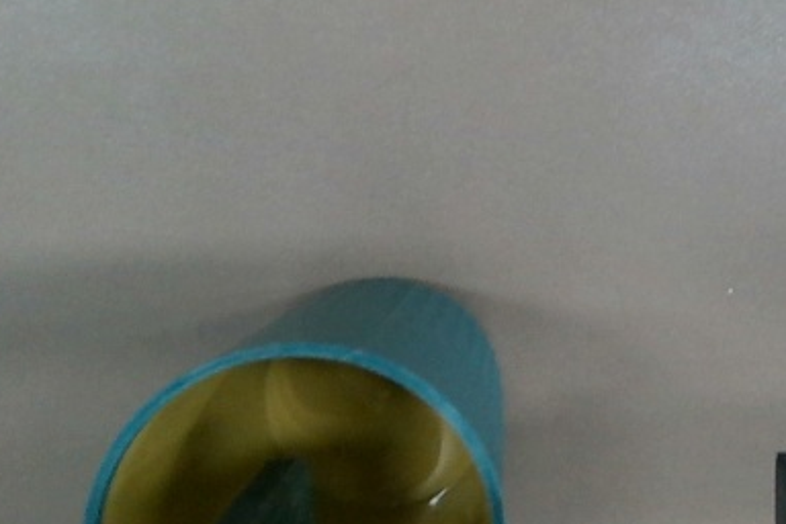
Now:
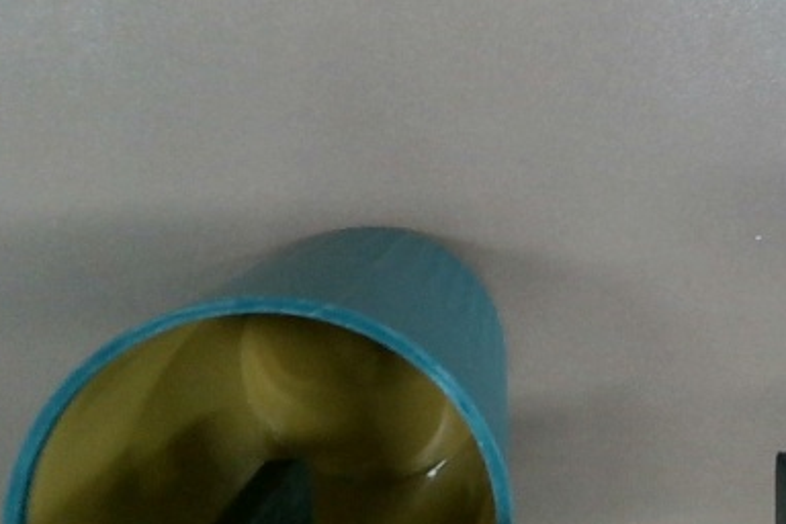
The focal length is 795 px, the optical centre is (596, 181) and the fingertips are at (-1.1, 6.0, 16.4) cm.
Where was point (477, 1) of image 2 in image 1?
[483, 79]
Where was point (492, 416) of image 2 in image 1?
[491, 445]
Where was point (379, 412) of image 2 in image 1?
[389, 444]
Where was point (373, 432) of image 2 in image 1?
[383, 463]
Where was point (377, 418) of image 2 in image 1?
[387, 450]
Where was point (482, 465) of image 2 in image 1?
[480, 489]
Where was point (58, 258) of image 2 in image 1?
[105, 300]
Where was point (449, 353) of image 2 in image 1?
[455, 391]
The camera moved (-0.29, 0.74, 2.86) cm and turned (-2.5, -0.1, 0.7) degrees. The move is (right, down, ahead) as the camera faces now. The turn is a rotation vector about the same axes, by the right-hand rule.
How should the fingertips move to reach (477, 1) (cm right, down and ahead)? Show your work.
Match in image 1: (483, 79)
Lens distortion: small
With the camera's turn undone = (483, 79) rotated by (2.5, 0.1, -0.7) degrees = (482, 45)
Shift in y = 45 − 1 = 44 px
Pixels from centre = 45 − 181 = -136 px
Depth = (focal length × move down − pixels from centre × move ahead) ÷ shift = (795 × 0.74 − (-136) × 2.86) ÷ 44 = (588.3 − (-388.96)) ÷ 44 = 977.26 ÷ 44 = 22.2 cm
Right of the camera = (x − centre x) × depth ÷ focal length = (477 − 596) × 22.2 ÷ 795 = -3.3 cm
Down from the camera = (y − centre y) × depth ÷ focal length = (1 − 181) × 22.2 ÷ 795 = -5.0 cm
From the fingertips = (right, down, depth) − fingertips = (-3.3, -5.0, 22.2) − (-1.1, 6.0, 16.4) = (-2.2, -11.0, 5.8) cm
Between the fingers? no
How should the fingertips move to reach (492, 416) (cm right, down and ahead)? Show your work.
Match in image 1: (491, 445)
Lens distortion: small
With the camera's turn undone = (491, 445) rotated by (2.5, 0.1, -0.7) degrees = (497, 408)
Shift in y = 408 − 416 = -8 px, too small to triangulate
Depth ≈ 15.3 cm
Right of the camera = (x − centre x) × depth ÷ focal length = (492 − 596) × 15.3 ÷ 795 = -2.0 cm
Down from the camera = (y − centre y) × depth ÷ focal length = (416 − 181) × 15.3 ÷ 795 = 4.5 cm
From the fingertips = (right, down, depth) − fingertips = (-2.0, 4.5, 15.3) − (-1.1, 6.0, 16.4) = (-0.9, -1.5, -1.1) cm
Between the fingers? maybe
